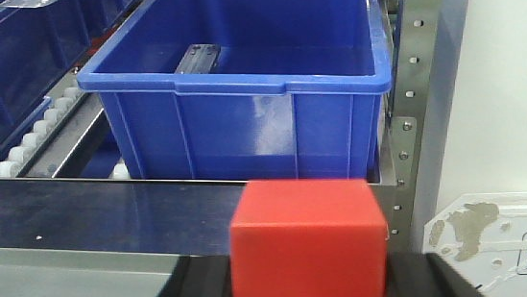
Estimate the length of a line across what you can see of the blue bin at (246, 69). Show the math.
True size ≈ 35.1 cm
Opposite edges: (81, 71), (390, 68)
Apparent size = √((390 − 81)² + (71 − 68)²) = 309 px
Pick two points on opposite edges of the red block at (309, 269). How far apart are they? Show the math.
True size ≈ 3.4 cm
Opposite edges: (231, 269), (384, 269)
Apparent size = 384 − 231 = 153 px
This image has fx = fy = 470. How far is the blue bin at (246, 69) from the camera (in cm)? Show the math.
Distance = focal length × true size / apparent size = 470 × 35.1 / 309 = 53.4 cm
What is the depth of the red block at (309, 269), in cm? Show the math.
Distance = focal length × true size / apparent size = 470 × 3.4 / 153 = 10.4 cm
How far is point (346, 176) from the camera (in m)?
0.608
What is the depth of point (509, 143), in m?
0.801
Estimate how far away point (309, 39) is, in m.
0.952
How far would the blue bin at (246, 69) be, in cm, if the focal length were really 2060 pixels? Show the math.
Distance = focal length × true size / apparent size = 2060 × 35.1 / 309 = 234.0 cm
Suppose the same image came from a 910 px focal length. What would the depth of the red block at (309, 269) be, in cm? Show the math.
Distance = focal length × true size / apparent size = 910 × 3.4 / 153 = 20.2 cm
